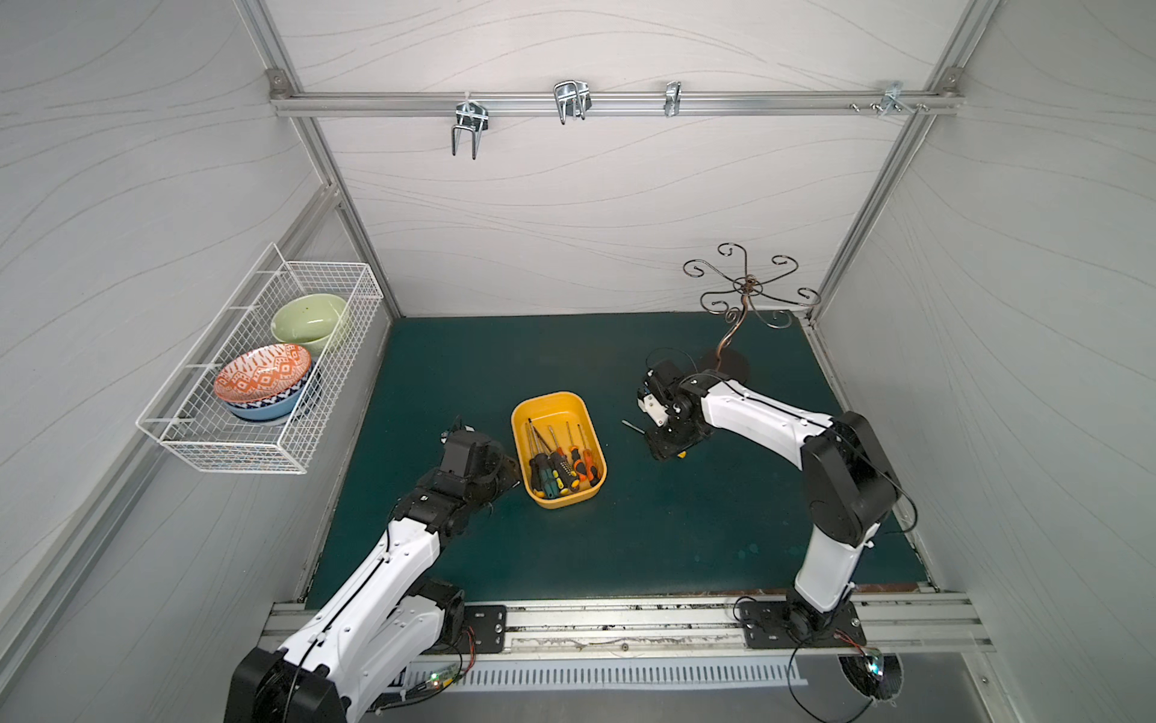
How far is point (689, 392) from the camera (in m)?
0.676
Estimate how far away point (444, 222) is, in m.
1.035
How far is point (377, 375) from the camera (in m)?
1.111
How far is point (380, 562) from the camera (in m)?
0.505
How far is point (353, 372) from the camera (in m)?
0.722
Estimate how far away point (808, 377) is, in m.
1.108
